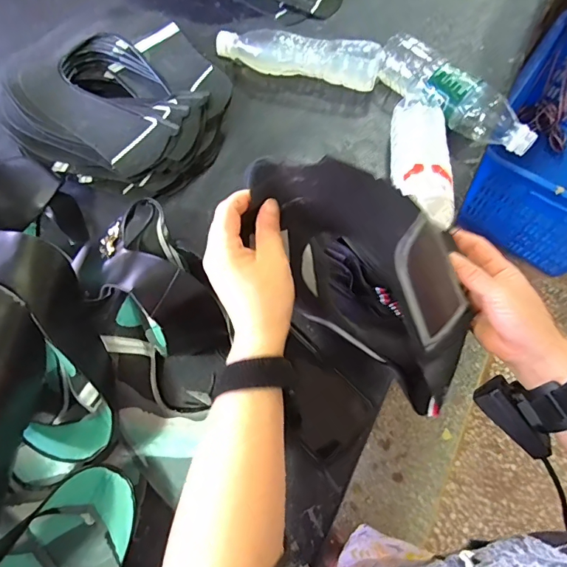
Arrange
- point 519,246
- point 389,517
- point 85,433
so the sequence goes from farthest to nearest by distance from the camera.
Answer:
point 519,246
point 389,517
point 85,433

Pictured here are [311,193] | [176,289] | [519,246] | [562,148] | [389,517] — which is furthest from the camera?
[562,148]

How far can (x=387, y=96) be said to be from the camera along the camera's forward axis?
0.606 metres

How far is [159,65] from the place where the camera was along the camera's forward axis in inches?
22.32

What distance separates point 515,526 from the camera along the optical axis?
3.387ft

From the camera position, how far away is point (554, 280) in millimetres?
1256

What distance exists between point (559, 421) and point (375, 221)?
0.679ft

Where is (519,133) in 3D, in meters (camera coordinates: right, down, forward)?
(0.286, -0.182, 0.524)

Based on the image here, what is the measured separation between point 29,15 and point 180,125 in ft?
1.379

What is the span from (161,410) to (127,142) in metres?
0.317

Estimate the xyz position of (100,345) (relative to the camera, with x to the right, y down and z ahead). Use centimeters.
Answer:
(-17.5, 6.0, 41.3)

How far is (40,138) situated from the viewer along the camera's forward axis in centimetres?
53.5

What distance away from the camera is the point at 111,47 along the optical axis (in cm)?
58.1

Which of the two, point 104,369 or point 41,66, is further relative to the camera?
point 41,66

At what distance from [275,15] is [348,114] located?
229 millimetres

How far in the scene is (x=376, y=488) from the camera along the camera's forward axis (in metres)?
1.064

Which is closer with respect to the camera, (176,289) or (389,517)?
(176,289)

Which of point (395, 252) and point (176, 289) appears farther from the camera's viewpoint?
point (176, 289)

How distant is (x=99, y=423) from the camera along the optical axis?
417mm

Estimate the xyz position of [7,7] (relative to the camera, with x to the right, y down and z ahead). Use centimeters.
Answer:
(-46.0, -45.8, 71.9)

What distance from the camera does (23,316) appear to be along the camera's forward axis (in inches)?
13.85

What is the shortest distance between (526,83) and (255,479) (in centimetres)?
150.7

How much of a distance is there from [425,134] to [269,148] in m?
0.196
